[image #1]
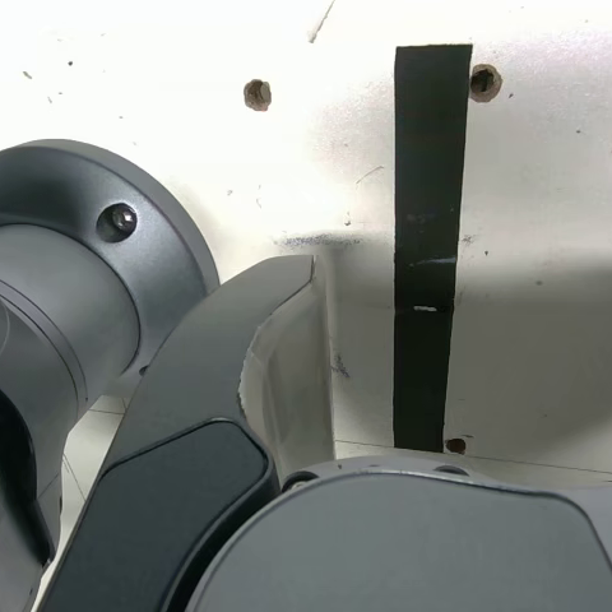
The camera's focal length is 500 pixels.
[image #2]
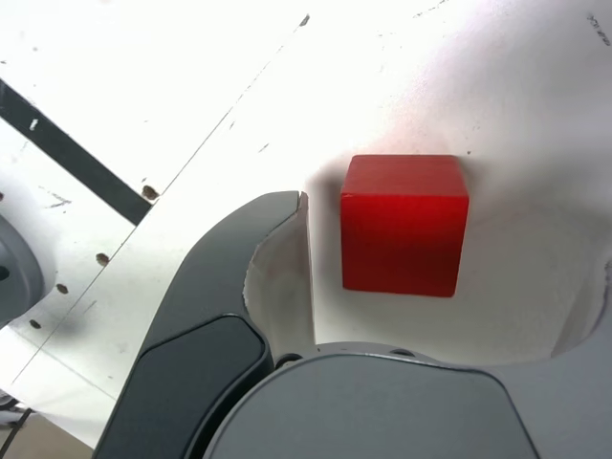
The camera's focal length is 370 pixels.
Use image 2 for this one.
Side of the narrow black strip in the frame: left.
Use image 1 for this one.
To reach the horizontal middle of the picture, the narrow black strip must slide left.
